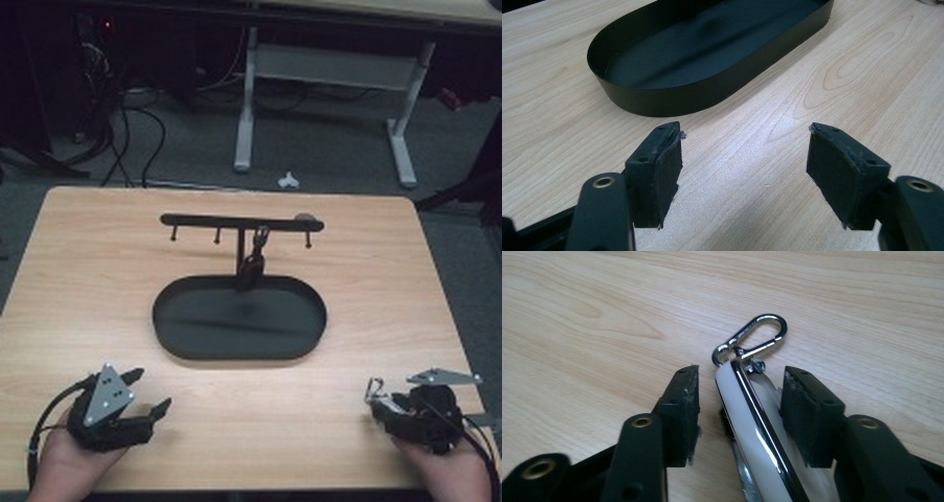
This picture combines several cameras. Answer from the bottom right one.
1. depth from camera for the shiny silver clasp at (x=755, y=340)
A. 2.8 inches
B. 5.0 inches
B
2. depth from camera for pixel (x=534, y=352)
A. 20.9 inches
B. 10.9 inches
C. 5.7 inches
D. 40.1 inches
C
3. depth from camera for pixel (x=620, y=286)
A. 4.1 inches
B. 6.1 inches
B
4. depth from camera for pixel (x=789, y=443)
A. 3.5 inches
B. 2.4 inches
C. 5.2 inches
A
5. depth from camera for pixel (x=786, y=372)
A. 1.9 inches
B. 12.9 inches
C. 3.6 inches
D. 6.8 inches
C
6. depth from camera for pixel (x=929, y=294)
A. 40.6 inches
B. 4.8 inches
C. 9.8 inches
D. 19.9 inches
B
